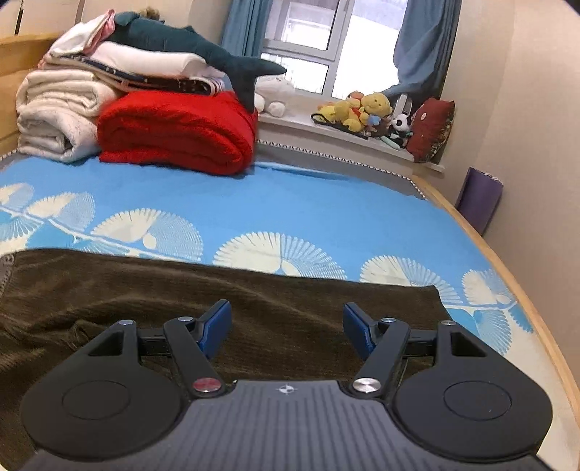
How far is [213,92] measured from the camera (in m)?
0.829

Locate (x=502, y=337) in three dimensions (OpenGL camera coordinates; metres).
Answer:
(0.495, -0.220, -0.450)

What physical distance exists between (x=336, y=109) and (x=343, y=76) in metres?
0.690

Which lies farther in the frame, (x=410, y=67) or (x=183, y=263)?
(x=410, y=67)

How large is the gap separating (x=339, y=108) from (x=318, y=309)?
131.7 centimetres

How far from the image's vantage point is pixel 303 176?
1.015 metres

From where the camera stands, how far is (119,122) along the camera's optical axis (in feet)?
2.339

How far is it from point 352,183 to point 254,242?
2.020 feet

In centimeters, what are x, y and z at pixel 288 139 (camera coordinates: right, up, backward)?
(0.5, 50.9, -128.1)

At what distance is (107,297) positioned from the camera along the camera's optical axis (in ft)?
1.150

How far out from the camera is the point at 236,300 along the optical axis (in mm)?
392

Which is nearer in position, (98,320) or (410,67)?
(98,320)

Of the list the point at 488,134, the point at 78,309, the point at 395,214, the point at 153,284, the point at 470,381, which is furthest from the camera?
the point at 488,134

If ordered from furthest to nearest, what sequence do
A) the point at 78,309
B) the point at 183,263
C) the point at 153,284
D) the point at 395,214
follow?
the point at 395,214 → the point at 183,263 → the point at 153,284 → the point at 78,309

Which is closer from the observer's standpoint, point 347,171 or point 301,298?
point 301,298

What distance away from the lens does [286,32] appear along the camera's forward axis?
5.356 ft

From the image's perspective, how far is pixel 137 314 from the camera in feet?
1.087

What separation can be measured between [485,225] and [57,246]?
1.638 metres

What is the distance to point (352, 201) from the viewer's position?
90.4 cm

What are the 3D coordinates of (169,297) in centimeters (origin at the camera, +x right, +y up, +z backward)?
(-17.8, -8.4, -37.8)

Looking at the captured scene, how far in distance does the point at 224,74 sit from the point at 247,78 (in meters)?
0.142

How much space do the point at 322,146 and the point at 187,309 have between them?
44.81 inches

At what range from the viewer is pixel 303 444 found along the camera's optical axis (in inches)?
1.55
